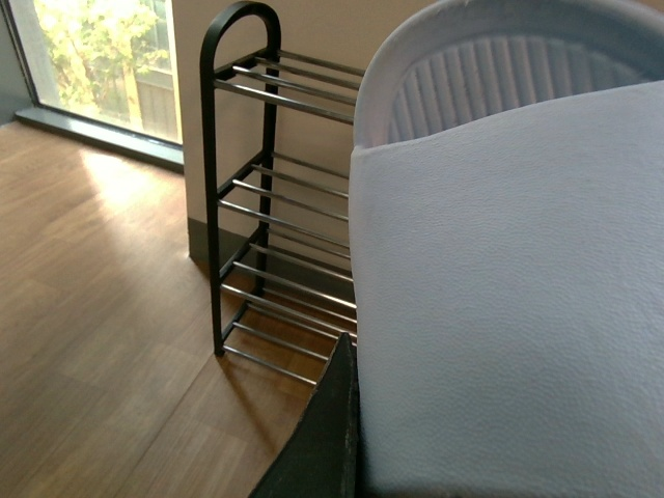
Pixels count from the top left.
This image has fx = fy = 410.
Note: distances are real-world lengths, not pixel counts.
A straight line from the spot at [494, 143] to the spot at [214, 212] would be 55.0 centimeters long.
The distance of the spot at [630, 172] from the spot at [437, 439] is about 5.0 centimeters.
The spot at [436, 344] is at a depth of 6.6 centimeters.
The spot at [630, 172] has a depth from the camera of 6.3 centimeters.
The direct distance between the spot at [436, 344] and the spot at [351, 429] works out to 1.9 centimeters.
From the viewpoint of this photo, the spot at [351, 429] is 6.5 centimeters away.
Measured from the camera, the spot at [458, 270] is 6.7 centimeters away.
